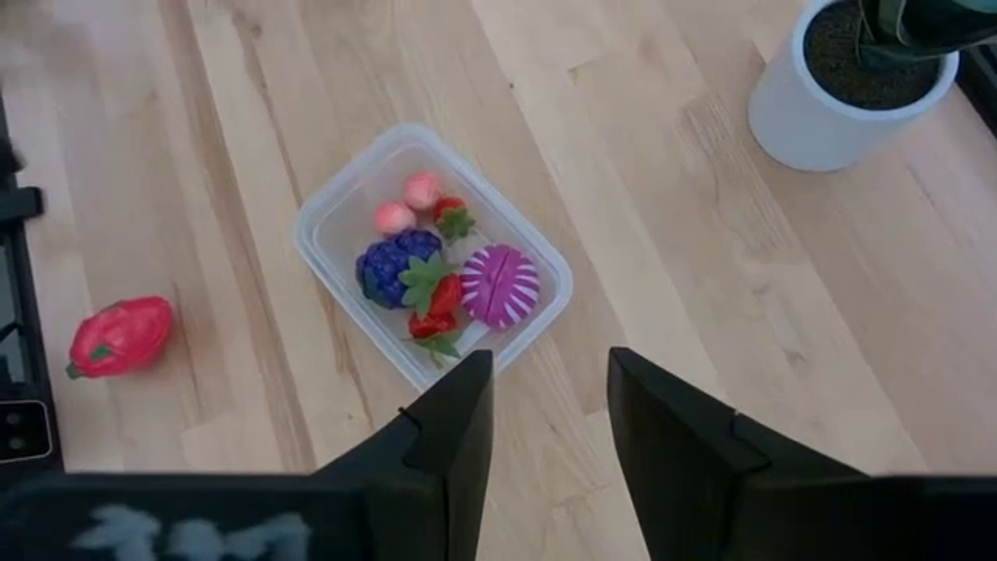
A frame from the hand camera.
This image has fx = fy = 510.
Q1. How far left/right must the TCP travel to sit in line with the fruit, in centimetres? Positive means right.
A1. -27.2

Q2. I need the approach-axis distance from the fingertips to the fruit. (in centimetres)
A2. 21.5

